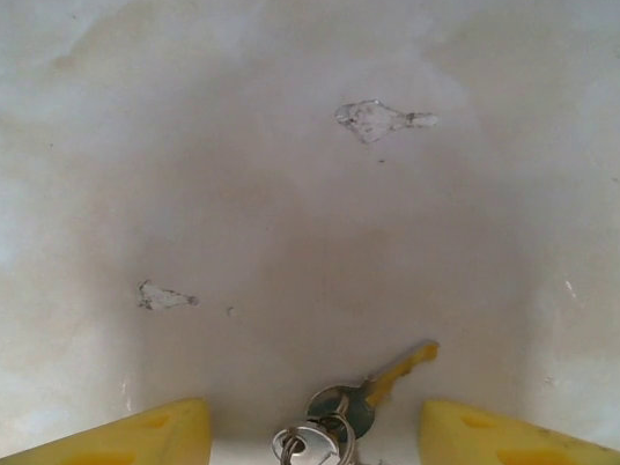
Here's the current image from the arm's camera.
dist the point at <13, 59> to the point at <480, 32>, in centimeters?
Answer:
Straight line: 7.9 cm.
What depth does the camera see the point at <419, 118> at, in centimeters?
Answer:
I'd say 7.8 cm.
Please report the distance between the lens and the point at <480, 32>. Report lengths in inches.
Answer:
2.9 in from the camera.
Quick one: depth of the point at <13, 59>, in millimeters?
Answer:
Maybe 80 mm.
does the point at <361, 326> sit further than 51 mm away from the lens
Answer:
Yep
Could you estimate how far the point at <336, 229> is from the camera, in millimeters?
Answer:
The depth is 83 mm.
